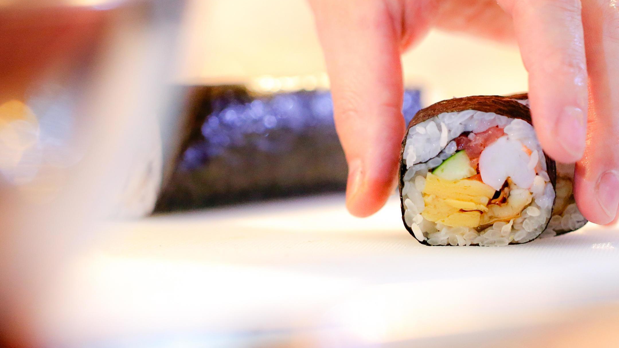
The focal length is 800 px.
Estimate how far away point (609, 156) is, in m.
0.235
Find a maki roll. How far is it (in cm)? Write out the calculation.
Location: (482, 176)
Opposite edges: (403, 148), (583, 219)
Size in pixels = sqrt((583 - 403)^2 + (219 - 148)^2) = 193 px
Real size ≈ 6.0 cm
Distance = focal length * real size / size in pixels = 800 * 6.0 / 193 = 24.9 cm
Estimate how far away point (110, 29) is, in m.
0.105
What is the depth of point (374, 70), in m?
0.258
